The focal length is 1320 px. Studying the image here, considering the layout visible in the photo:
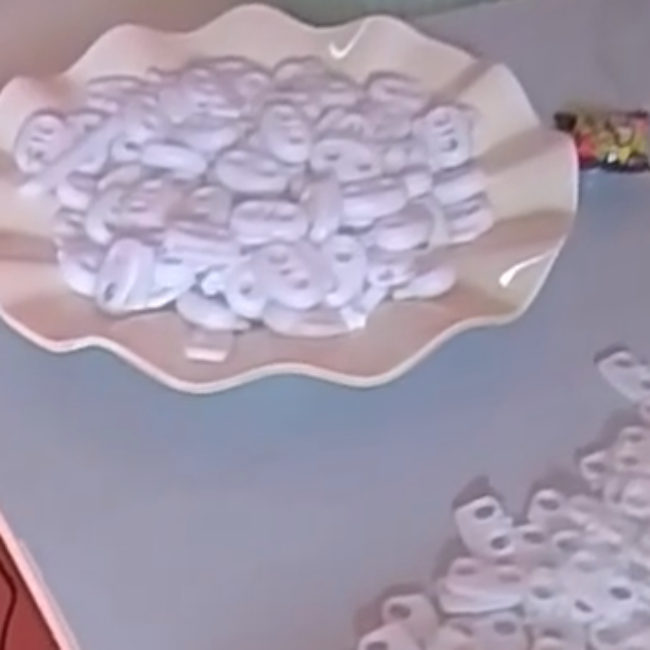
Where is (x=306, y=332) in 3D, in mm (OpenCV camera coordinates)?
(-5, 2, 353)

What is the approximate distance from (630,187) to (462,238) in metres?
0.088

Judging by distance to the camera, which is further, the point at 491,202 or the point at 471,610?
the point at 491,202

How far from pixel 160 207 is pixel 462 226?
0.289 feet

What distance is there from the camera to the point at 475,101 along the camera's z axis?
430 mm

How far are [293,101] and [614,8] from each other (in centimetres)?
14.7

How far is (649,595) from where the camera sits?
304 mm

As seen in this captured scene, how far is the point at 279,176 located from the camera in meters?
0.386

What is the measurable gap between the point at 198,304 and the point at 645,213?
166mm

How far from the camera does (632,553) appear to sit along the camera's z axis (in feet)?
1.024

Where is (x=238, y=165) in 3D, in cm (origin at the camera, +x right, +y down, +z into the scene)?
(-2.6, -4.7, 39.1)

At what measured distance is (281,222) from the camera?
1.208 ft

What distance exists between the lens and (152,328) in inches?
14.04

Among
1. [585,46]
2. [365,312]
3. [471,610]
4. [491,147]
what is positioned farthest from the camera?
[585,46]

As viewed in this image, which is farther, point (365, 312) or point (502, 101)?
point (502, 101)

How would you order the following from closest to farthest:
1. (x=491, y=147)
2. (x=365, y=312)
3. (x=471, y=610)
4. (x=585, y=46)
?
(x=471, y=610)
(x=365, y=312)
(x=491, y=147)
(x=585, y=46)

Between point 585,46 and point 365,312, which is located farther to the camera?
point 585,46

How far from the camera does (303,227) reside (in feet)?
1.206

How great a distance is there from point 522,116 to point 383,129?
2.04 inches

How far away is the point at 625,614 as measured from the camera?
30.1cm

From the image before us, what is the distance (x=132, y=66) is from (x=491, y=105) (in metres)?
0.122

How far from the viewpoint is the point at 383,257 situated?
37.0 centimetres

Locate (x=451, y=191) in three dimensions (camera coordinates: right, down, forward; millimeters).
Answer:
(38, -40, 399)
